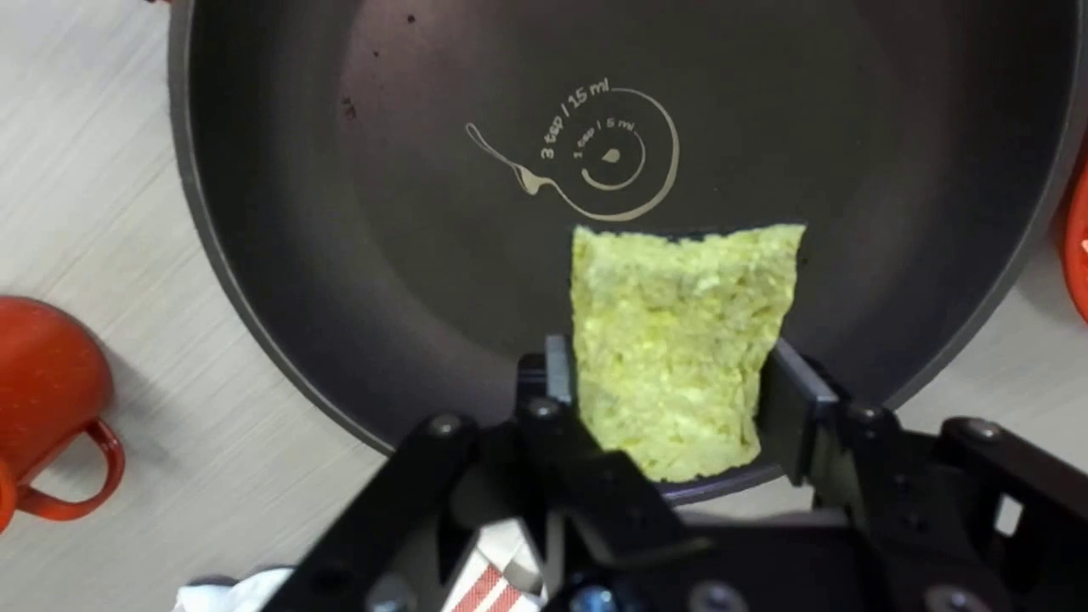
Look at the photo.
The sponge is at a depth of 142 mm.
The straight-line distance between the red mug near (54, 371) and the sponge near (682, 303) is 291 mm.
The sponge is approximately 48 mm in width.
